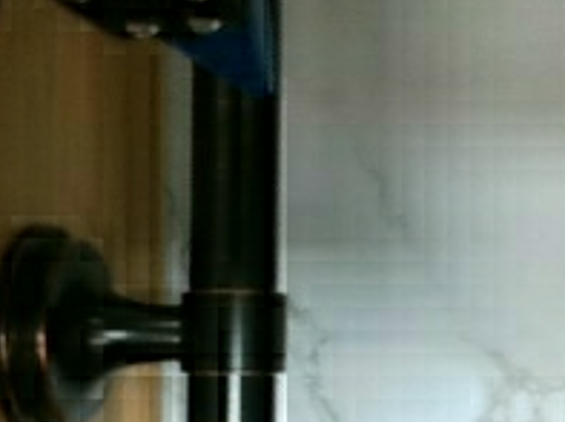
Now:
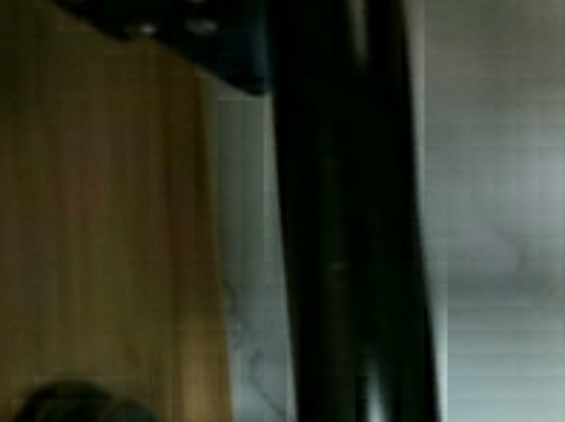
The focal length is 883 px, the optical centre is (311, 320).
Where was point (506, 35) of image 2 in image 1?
[388, 27]
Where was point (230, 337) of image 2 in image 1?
[167, 227]
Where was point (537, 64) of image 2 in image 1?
[407, 51]
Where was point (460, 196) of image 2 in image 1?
[342, 141]
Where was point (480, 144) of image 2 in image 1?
[361, 105]
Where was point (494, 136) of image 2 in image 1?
[371, 100]
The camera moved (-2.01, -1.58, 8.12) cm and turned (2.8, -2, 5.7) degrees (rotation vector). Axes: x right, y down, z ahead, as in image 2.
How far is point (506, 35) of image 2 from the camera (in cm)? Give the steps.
In image 1: (388, 27)
Lens distortion: small
Corrected for the turn = (388, 27) rotated by (-2.8, 2, -5.7) degrees = (391, 66)
Disparity in x = 391 - 506 = -115 px
Pixels from centre = 391 - 311 = 80 px
Depth = (focal length * move right - pixels from centre * move ahead) / disparity = (883 * (-2.01) - 80 * 8.12) / (-115) = (-1774.83 - 649.6) / (-115) = -2424.43 / (-115) = 21.1 cm
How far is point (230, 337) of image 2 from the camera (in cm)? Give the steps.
In image 1: (167, 227)
Lens distortion: small
Corrected for the turn = (167, 227) rotated by (-2.8, 2, -5.7) degrees = (193, 284)
Disparity in y = 284 - 337 = -53 px
Pixels from centre = 284 - 320 = -36 px
Depth = (focal length * move down - pixels from centre * move ahead) / disparity = (883 * (-1.58) - (-36) * 8.12) / (-53) = (-1395.14 - (-292.32)) / (-53) = -1102.82 / (-53) = 20.8 cm
